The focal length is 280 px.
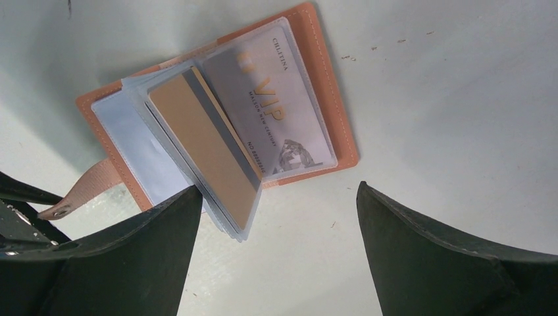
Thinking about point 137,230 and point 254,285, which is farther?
point 254,285

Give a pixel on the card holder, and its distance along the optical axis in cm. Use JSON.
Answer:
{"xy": [309, 85], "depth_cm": 17.2}

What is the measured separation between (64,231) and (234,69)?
0.225 metres

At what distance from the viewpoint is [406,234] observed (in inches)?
3.53

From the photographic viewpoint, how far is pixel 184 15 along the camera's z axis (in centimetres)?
16.8

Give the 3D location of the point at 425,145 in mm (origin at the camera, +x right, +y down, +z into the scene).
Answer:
(92, -8, 181)

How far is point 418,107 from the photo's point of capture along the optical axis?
0.565 ft

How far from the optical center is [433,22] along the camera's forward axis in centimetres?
15.3

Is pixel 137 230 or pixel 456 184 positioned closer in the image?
pixel 137 230

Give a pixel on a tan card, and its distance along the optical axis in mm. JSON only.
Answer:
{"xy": [204, 148], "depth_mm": 145}

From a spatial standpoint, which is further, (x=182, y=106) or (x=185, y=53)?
(x=185, y=53)

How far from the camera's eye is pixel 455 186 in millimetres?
190

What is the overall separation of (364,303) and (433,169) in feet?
0.441

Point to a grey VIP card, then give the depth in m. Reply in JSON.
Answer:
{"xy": [273, 99], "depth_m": 0.173}

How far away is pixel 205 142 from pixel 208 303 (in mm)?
193

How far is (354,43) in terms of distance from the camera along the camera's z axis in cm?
16.3

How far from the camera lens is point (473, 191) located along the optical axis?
0.190 m

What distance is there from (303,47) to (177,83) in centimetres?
7.5

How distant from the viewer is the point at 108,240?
77mm

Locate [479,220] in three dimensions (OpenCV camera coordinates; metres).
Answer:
(0.139, 0.044, 0.198)
